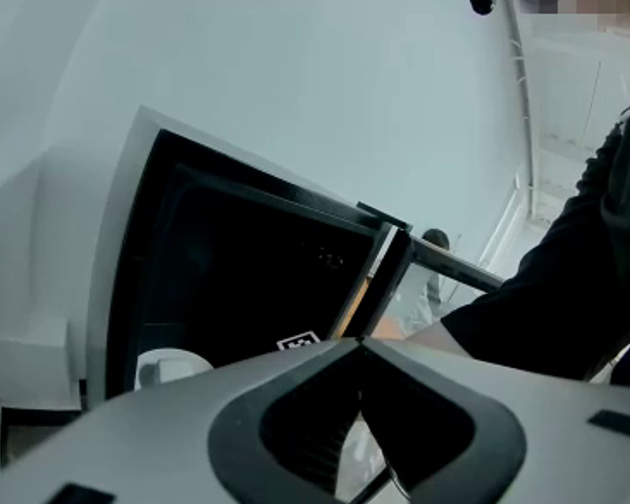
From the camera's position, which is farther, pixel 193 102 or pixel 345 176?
pixel 345 176

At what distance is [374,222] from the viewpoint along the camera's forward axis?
0.423 m

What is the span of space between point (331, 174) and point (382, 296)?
0.649 meters

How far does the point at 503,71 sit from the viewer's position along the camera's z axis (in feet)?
4.725

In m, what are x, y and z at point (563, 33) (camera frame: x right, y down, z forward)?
(1.794, -1.549, 0.945)

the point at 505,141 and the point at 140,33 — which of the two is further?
the point at 505,141

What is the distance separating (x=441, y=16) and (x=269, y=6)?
0.921 metres

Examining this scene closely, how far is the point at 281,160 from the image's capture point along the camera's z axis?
0.805 meters

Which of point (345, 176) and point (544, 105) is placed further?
point (544, 105)

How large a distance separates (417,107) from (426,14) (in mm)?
444

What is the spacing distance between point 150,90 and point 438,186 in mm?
1616

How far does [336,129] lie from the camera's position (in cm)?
86.5

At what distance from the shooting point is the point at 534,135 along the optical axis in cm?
236.9

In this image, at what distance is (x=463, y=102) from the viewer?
1.284m

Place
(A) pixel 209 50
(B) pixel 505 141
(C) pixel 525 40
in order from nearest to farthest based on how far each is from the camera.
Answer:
(A) pixel 209 50, (C) pixel 525 40, (B) pixel 505 141

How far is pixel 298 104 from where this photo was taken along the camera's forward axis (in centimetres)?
72.7

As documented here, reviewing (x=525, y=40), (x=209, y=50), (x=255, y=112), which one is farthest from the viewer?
(x=525, y=40)

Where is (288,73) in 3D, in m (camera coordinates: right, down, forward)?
(-0.093, -0.519, 0.654)

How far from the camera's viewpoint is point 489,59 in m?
1.241

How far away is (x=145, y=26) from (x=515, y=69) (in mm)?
2763

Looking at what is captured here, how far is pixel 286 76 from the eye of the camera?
2.151 feet

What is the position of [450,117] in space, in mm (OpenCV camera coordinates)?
(796, -789, 1273)

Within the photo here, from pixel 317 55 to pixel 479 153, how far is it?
5.819 ft
